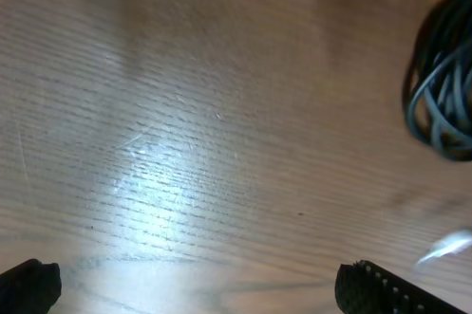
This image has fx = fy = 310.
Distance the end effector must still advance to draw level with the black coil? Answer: 7.4 centimetres
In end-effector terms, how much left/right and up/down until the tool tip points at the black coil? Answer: Right 11.4 centimetres, then up 5.0 centimetres
